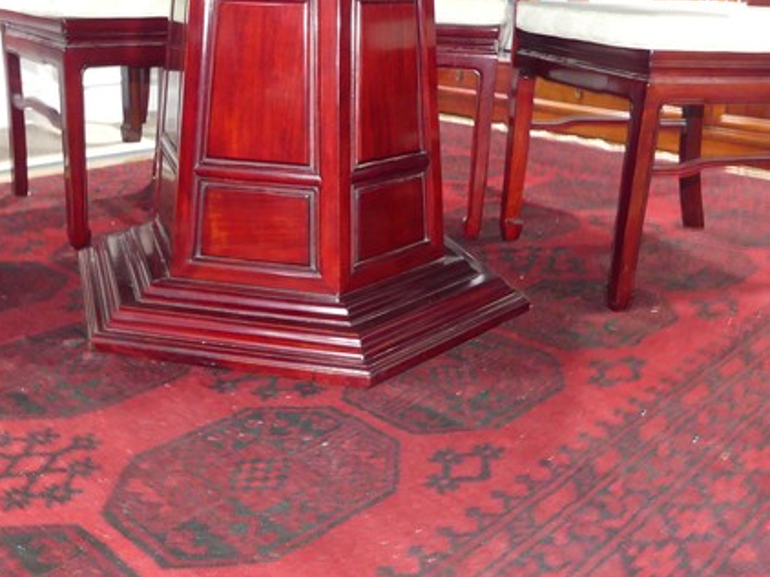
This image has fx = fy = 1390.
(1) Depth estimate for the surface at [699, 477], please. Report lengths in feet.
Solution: 6.5 ft.
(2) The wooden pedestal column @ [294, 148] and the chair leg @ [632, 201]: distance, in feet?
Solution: 2.1 ft.
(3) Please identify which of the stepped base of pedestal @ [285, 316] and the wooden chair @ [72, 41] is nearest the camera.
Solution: The stepped base of pedestal.
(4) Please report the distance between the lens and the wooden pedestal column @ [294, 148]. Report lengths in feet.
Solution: 7.3 ft.
